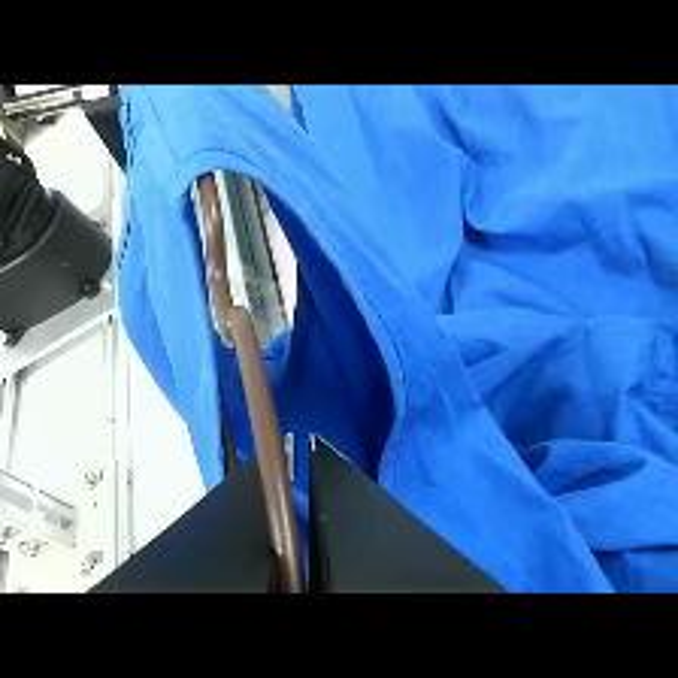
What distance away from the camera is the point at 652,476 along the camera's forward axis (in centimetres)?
30.1

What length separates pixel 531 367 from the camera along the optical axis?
37.2 centimetres

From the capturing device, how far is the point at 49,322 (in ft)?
2.354

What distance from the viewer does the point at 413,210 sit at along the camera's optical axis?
520 millimetres

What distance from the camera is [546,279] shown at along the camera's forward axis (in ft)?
1.482

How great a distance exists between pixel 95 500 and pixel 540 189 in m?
0.410

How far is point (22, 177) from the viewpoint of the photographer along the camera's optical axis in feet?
2.135

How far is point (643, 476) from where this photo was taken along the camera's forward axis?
0.988 feet

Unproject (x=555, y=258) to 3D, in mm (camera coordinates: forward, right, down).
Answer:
(456, 171, -77)

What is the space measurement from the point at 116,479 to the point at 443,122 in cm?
39.1

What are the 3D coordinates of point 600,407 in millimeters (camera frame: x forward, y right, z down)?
(333, 146, 15)

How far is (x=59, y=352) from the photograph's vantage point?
2.302 feet

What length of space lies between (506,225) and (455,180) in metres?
0.060

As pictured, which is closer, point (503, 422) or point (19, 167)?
point (503, 422)

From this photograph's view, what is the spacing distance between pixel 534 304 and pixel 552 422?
0.109 meters

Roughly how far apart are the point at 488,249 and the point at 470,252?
0.013 meters

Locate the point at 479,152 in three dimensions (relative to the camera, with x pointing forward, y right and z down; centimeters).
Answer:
(52.7, 14.0, -16.9)

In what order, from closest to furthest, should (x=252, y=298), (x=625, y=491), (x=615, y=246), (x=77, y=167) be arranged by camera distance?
(x=625, y=491) < (x=615, y=246) < (x=252, y=298) < (x=77, y=167)

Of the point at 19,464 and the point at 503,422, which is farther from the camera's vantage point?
the point at 19,464

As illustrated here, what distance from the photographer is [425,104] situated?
57.6cm

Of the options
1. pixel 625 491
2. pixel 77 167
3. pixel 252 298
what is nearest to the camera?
pixel 625 491

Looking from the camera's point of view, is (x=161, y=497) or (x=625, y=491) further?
(x=161, y=497)

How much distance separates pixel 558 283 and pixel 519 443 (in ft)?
0.422
